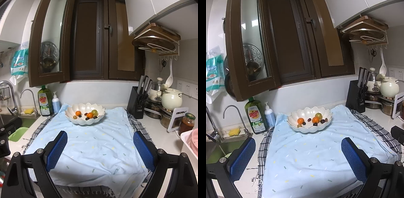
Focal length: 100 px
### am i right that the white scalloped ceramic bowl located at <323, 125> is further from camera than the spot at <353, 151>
yes

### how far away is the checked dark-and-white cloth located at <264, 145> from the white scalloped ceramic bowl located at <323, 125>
34.0 centimeters

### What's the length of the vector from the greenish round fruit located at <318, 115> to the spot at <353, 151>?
59.3 centimeters

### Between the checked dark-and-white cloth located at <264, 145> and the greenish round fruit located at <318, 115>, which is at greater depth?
the greenish round fruit

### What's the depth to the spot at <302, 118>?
72.4 centimeters

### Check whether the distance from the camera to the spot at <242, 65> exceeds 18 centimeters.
yes

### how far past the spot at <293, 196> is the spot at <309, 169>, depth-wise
10.7 centimeters

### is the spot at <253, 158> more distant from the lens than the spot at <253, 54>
no

